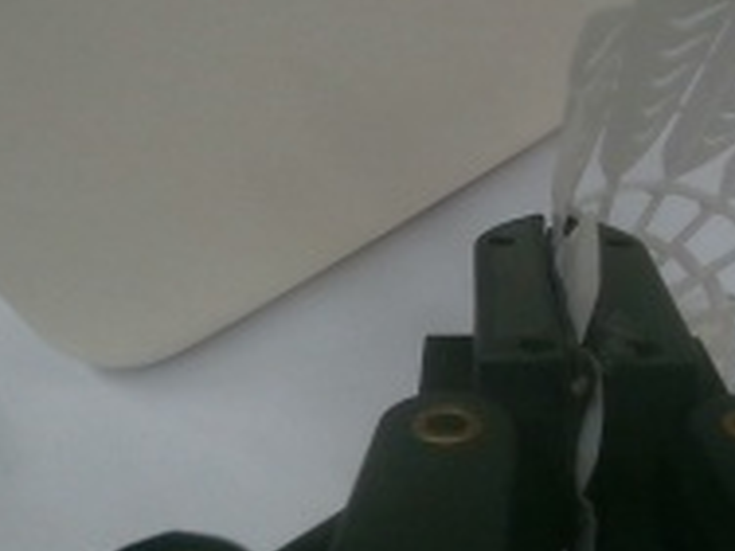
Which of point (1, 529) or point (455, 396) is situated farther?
point (1, 529)

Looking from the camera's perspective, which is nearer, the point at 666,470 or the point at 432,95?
the point at 666,470

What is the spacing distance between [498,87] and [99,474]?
0.16 metres

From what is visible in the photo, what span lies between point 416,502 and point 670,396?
0.03 meters

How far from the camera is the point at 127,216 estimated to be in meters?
0.21

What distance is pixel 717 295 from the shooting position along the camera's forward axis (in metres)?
0.17

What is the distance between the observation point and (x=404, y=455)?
0.07 meters

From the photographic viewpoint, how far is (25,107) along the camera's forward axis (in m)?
0.17

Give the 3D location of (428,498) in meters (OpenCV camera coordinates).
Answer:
(0.005, 0.017, 0.065)

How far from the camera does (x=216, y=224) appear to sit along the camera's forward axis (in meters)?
0.23

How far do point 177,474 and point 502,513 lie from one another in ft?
0.68

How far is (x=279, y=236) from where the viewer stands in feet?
0.82

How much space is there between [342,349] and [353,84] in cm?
8.9

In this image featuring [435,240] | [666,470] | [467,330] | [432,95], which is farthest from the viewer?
[435,240]

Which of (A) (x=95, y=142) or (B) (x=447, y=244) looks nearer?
(A) (x=95, y=142)

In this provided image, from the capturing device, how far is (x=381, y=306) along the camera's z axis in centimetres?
27.8

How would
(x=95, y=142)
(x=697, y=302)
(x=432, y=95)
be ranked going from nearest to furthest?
(x=697, y=302) < (x=95, y=142) < (x=432, y=95)

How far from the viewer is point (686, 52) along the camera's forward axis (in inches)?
5.32

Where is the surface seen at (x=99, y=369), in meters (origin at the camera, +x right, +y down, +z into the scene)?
(-0.082, 0.029, 0.277)

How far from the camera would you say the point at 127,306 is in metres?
0.24

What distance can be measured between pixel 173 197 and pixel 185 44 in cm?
4.5

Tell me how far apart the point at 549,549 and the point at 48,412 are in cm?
22.2

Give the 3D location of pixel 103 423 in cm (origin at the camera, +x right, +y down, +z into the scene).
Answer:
(-7.8, 4.4, 26.7)
